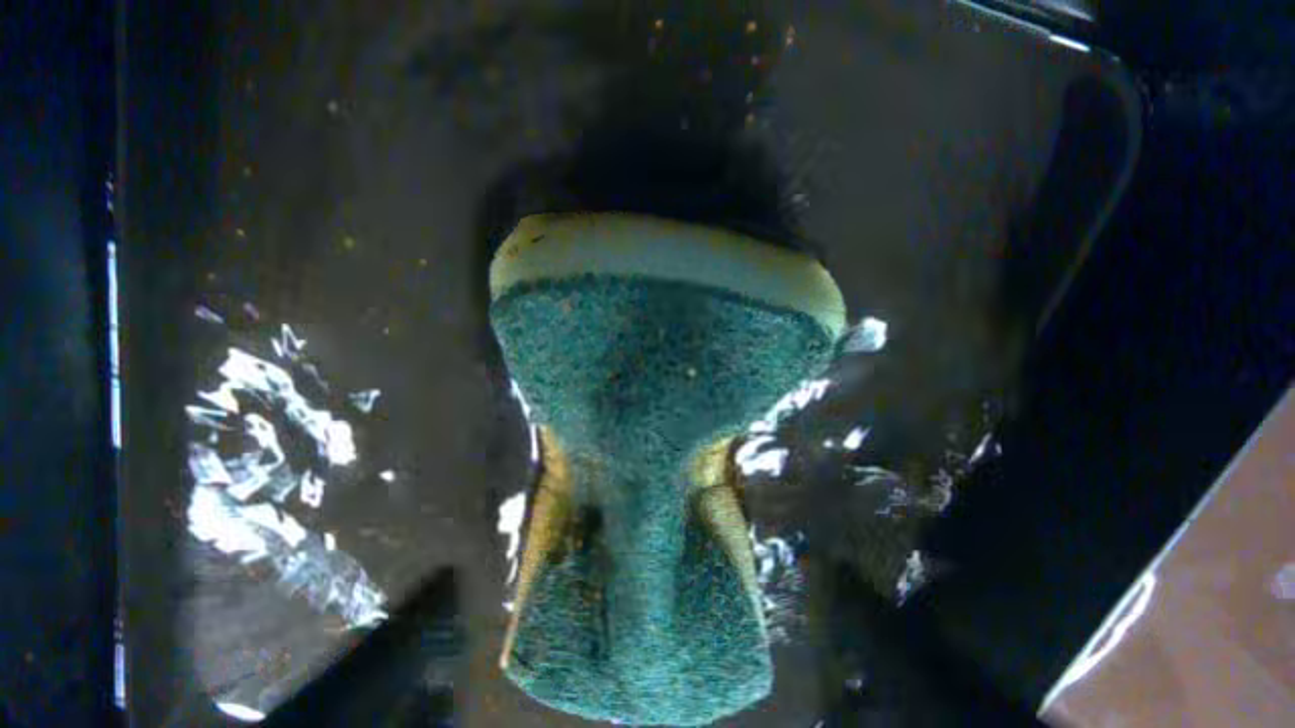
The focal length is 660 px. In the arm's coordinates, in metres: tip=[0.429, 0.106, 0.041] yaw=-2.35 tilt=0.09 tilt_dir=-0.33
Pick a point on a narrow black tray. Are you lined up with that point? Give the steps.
Narrow black tray: at (304, 241)
Where the gripper would land: (647, 529)
Error right in the picture ≈ -0.066 m
Error up in the picture ≈ 0.043 m
Picture right, in the arm's axes = (cos(yaw), sin(yaw)) = (cos(-2.35), sin(-2.35)) = (-0.703, -0.711)
Picture up, in the arm's axes = (-sin(yaw), cos(yaw)) = (0.711, -0.703)
Move = error right · picture right + error up · picture up = -0.066 · (-0.703, -0.711) + 0.043 · (0.711, -0.703) = (0.077, 0.017) m
New position = tip + move = (0.429, 0.106) + (0.077, 0.017) = (0.506, 0.123) m
Distance to move = √(0.077² + 0.017²) = 0.079 m
Lined up (within 0.02 m)? 0.079 ≥ 0.02, so no
